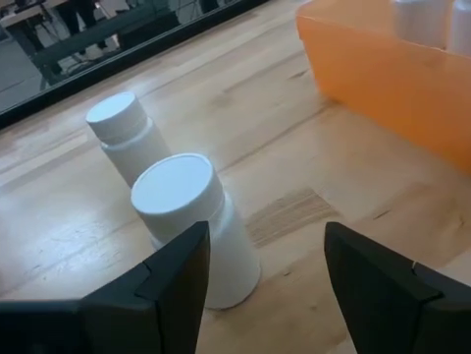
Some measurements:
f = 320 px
### Depth estimate for the cap near x=179, y=197, please. Give it in inches. Round it.
approximately 5 inches

### Would the gripper still be short of the orange basket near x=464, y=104 after advancing 4.2 inches in the direction it points? (yes/no)
no

### Does the cap near x=179, y=197 lie on the left-hand or right-hand side of the gripper?
left

### Please give the horizontal and the vertical move that line up the jaws with the orange basket. Give it in inches. Round it.
4 inches to the right / 1 inch up

